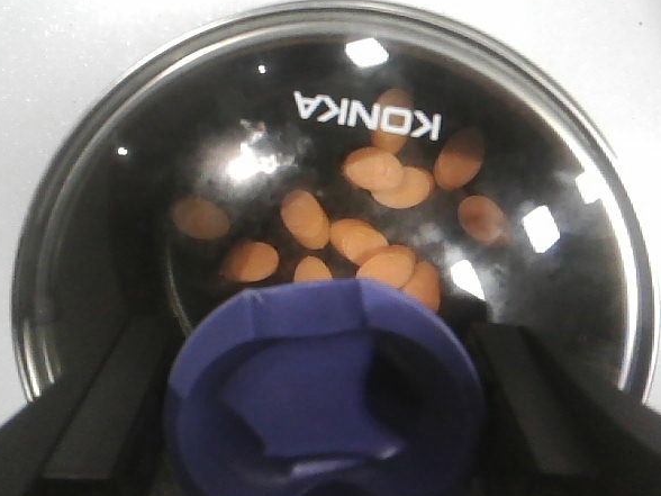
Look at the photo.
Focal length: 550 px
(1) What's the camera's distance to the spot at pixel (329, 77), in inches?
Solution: Maybe 5.9 in.
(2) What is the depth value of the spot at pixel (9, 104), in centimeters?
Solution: Looks like 23.5 cm.
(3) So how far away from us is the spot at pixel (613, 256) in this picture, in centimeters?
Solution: Maybe 15.1 cm.
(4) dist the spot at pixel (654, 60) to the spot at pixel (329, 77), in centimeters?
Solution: Approximately 15.1 cm.
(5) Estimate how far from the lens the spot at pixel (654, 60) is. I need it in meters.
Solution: Approximately 0.222 m.
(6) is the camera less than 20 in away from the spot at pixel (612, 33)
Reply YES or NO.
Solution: YES
